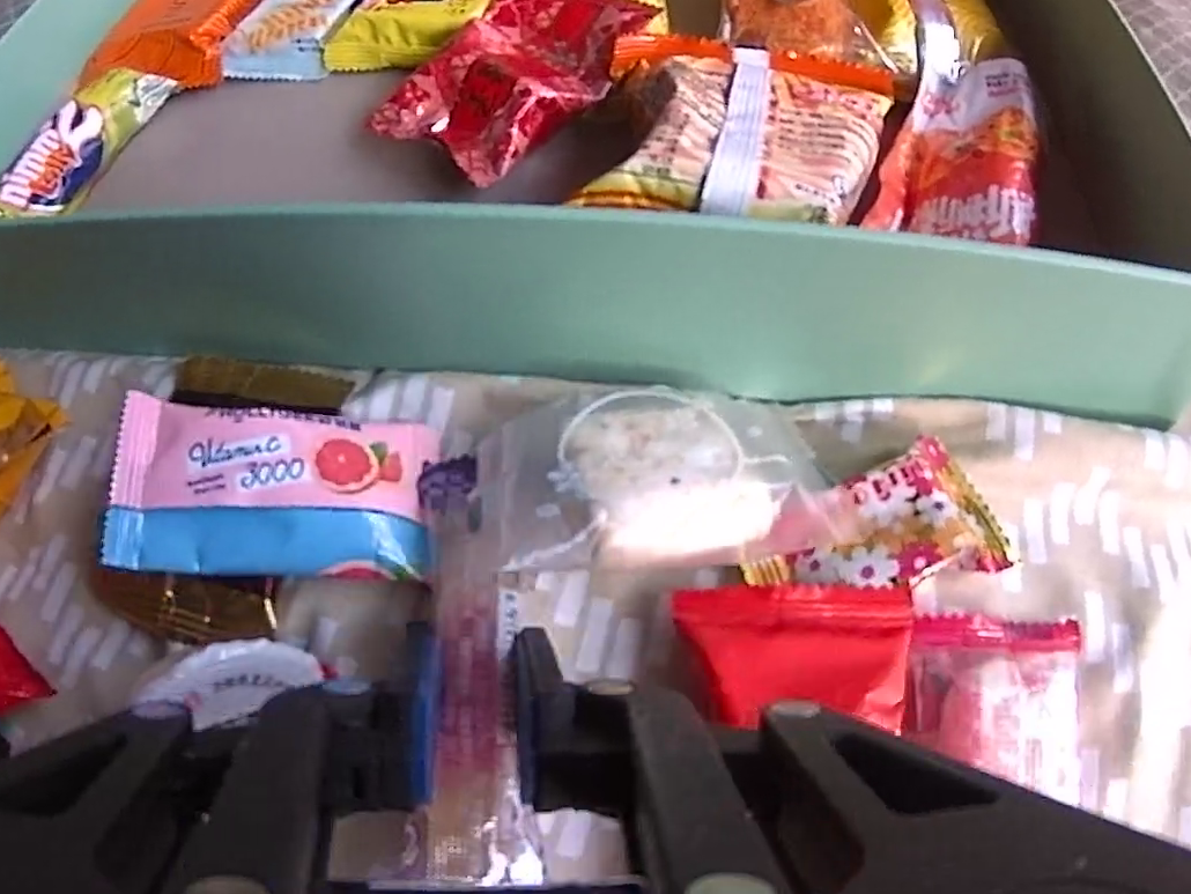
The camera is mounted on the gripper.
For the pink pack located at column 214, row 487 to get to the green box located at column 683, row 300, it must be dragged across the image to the right.
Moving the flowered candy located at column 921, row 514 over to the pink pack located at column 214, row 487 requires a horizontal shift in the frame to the left.
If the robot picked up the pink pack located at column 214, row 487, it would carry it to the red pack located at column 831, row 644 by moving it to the right in the frame.
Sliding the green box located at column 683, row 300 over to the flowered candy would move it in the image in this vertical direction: down.
